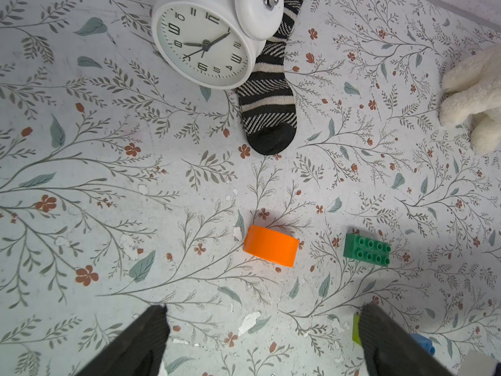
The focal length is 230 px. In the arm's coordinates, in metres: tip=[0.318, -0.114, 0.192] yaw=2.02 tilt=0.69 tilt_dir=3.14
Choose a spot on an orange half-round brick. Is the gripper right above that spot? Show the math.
Orange half-round brick: at (271, 246)
Going straight down, the gripper lands at: (215, 255)
Error right in the picture ≈ 0.057 m
Error up in the picture ≈ 0.010 m
Picture right, in the arm's axes = (cos(yaw), sin(yaw)) = (cos(2.02), sin(2.02)) = (-0.434, 0.901)
Picture up, in the arm's axes = (-sin(yaw), cos(yaw)) = (-0.901, -0.434)
Move = error right × picture right + error up × picture up = 0.057 × (-0.434, 0.901) + 0.010 × (-0.901, -0.434) = (-0.034, 0.047) m
New position = tip + move = (0.318, -0.114) + (-0.034, 0.047) = (0.284, -0.067) m
Distance to move = √((-0.034)² + 0.047²) = 0.058 m
Lined up (within 0.02 m)? 0.058 ≥ 0.02, so no
